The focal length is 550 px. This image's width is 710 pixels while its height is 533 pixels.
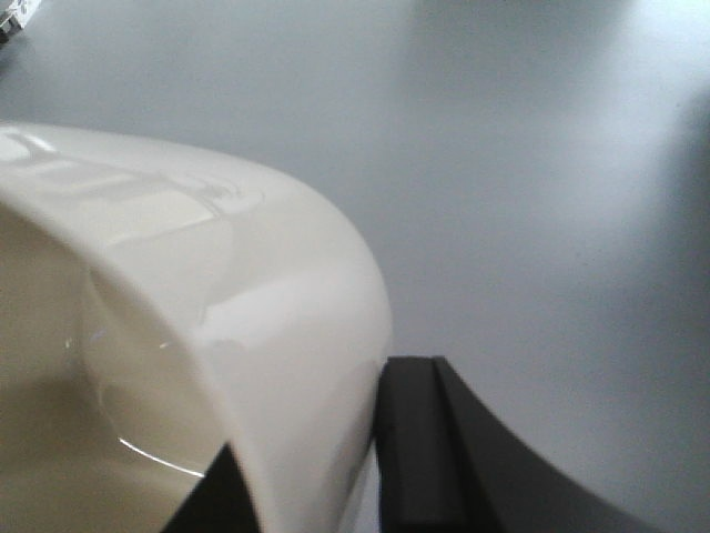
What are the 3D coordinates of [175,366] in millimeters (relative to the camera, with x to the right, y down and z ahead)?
(-52, 34, 162)

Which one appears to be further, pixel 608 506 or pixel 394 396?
pixel 394 396

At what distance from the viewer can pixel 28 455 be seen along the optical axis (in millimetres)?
163

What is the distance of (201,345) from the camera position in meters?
0.090

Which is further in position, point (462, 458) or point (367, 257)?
point (367, 257)

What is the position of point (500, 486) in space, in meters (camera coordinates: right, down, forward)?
(0.020, 0.032, 0.075)

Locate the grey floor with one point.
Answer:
(533, 167)

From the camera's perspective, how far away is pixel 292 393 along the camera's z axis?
0.287ft

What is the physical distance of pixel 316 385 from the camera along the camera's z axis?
9.4 cm

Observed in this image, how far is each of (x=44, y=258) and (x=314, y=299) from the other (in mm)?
93

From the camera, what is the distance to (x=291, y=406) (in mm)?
86

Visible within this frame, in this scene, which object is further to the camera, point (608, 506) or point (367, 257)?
point (367, 257)

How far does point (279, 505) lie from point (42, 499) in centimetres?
12.0

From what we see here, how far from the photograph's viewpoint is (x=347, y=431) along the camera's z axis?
9.6 cm

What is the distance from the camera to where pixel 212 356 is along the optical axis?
0.086 m

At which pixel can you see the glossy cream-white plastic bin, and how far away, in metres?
(223, 268), 0.103 metres

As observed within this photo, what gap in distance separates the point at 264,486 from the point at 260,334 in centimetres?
2.3

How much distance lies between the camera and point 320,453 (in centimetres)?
8.8

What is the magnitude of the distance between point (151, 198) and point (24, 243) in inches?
2.38
